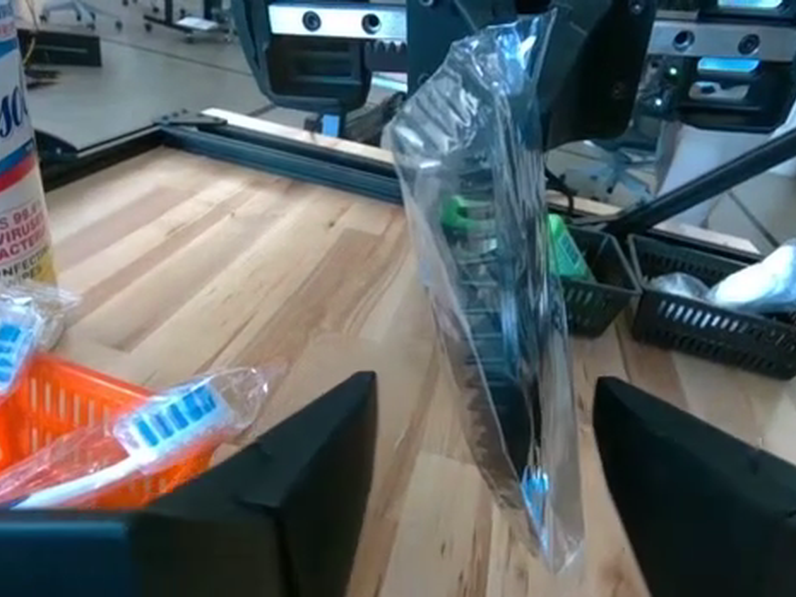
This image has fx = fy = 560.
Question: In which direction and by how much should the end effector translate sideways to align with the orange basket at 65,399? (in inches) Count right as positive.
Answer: -6.5

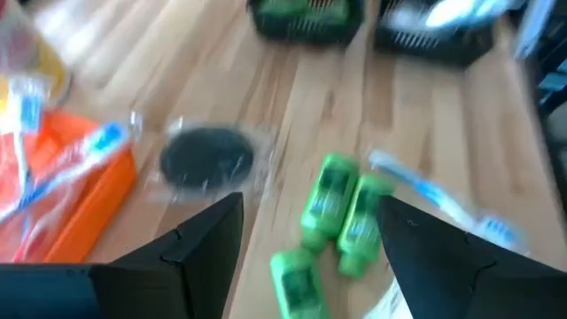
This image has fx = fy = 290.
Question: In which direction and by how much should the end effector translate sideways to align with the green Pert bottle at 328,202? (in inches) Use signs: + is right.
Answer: 1.2

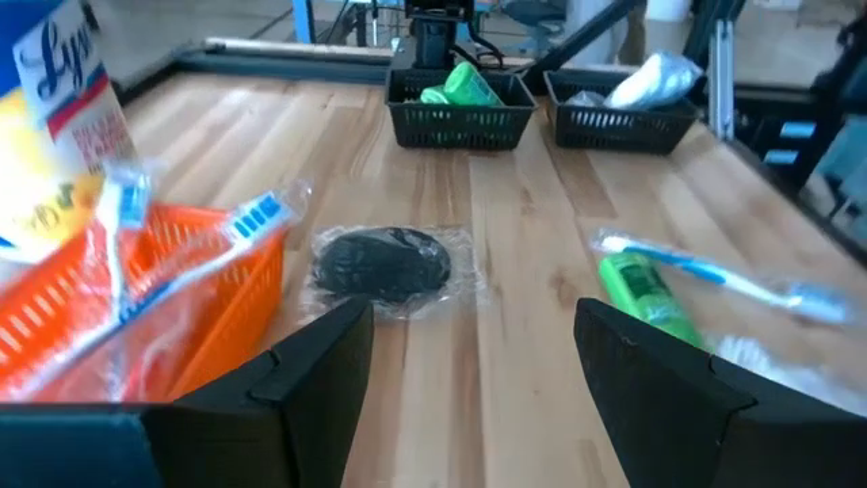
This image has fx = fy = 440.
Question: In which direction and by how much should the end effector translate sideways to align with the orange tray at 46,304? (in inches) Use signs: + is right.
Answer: -8.3

